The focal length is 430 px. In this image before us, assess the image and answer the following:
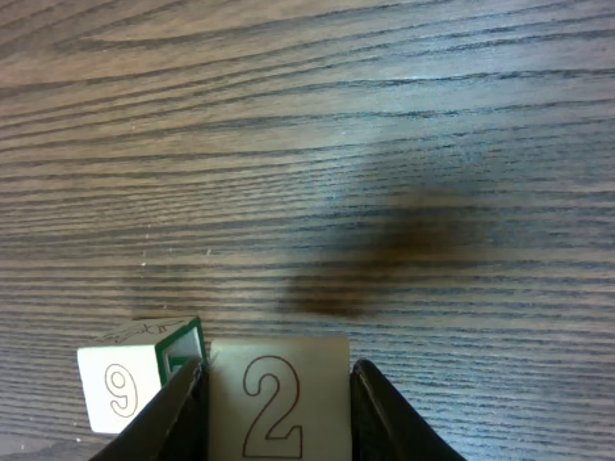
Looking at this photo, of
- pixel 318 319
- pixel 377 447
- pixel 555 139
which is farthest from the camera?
pixel 318 319

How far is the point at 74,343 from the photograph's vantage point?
170mm

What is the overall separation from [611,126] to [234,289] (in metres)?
0.123

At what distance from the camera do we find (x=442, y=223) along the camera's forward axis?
133 mm

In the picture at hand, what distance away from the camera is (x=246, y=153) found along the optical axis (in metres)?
0.144

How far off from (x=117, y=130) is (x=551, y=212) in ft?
0.482

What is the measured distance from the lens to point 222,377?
0.091 meters

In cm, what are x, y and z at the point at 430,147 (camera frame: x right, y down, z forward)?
(3.7, -2.5, 13.2)

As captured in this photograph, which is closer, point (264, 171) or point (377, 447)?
point (377, 447)

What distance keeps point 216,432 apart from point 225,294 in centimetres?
6.8

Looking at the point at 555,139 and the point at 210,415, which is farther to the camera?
the point at 555,139

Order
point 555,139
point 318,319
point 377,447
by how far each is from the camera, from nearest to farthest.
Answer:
point 377,447 → point 555,139 → point 318,319

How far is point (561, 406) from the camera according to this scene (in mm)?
132

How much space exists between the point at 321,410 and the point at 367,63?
0.329ft

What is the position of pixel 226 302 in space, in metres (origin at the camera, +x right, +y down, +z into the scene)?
(-0.029, 0.026, 0.153)

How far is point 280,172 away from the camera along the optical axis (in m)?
0.143

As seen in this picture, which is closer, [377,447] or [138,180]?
[377,447]

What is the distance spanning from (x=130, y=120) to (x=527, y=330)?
0.493 ft

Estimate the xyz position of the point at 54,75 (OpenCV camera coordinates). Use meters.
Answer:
(-0.098, -0.060, 0.158)

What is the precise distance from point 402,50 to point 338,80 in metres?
0.021

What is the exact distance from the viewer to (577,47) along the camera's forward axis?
0.395 feet

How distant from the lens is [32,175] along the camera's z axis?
165 mm

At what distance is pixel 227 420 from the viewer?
8.8cm
